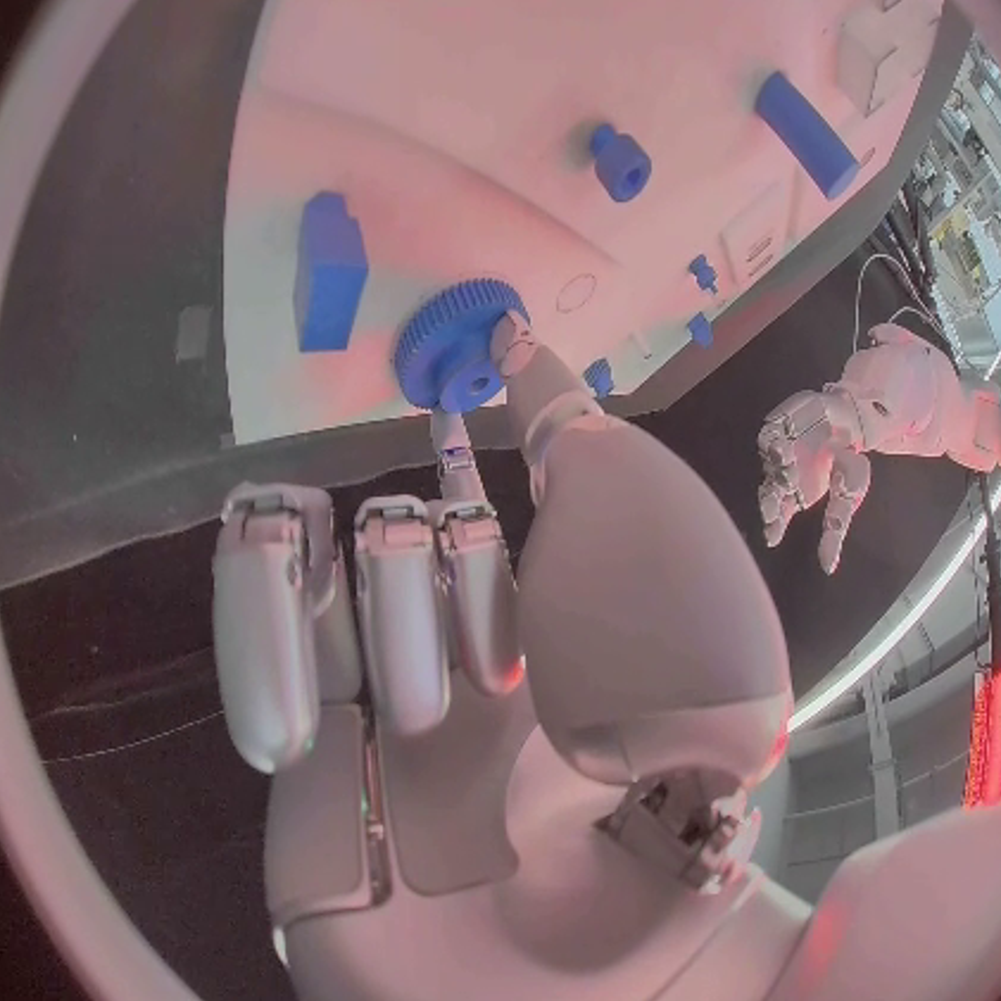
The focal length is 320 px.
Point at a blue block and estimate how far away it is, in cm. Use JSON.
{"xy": [331, 274], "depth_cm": 5.4}
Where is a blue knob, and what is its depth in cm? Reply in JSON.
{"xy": [621, 165], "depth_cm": 6.5}
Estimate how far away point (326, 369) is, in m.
0.109
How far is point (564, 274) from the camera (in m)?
0.139
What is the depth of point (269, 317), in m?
0.075
